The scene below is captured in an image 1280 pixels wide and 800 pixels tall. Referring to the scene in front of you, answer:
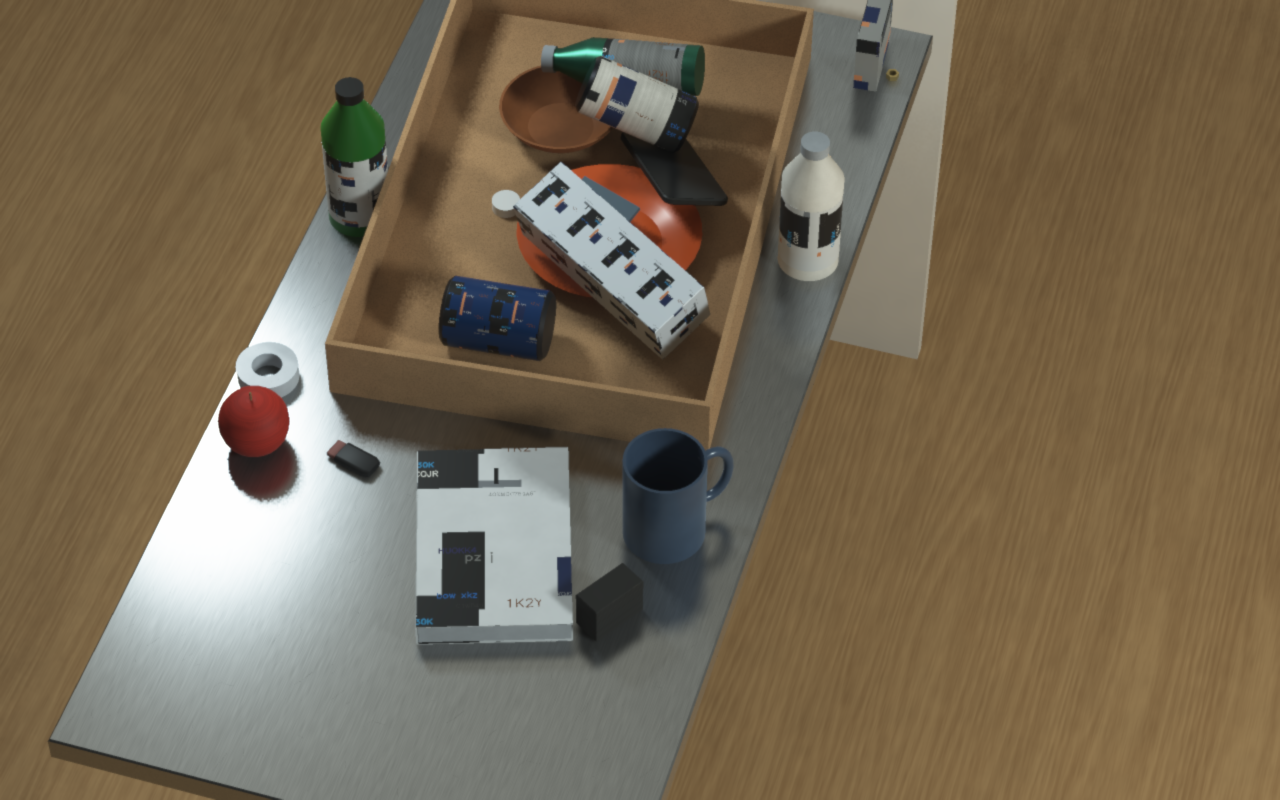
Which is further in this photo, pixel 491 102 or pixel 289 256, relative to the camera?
pixel 289 256

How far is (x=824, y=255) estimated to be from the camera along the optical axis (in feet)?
11.598

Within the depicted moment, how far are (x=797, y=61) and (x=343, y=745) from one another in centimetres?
97.8

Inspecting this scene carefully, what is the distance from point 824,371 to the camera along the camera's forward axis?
4309mm

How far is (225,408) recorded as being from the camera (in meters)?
3.362

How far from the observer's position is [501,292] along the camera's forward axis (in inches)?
135.54

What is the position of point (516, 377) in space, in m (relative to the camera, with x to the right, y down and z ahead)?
(-0.125, -0.023, 3.374)

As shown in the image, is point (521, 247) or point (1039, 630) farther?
point (1039, 630)

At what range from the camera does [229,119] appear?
460.6 cm

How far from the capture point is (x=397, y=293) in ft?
11.619

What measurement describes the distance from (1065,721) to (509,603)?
967 mm

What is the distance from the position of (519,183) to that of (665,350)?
0.308 m

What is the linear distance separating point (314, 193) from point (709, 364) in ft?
3.874

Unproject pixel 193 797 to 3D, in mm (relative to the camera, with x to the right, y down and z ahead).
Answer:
(-519, 462, 3874)

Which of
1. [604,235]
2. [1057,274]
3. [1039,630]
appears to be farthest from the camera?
[1057,274]

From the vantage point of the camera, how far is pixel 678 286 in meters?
3.427

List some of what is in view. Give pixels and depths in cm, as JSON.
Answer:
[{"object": "mug", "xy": [668, 494], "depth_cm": 322.7}, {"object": "cap", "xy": [504, 203], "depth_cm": 361.2}]

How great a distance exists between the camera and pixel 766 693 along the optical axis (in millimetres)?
3976
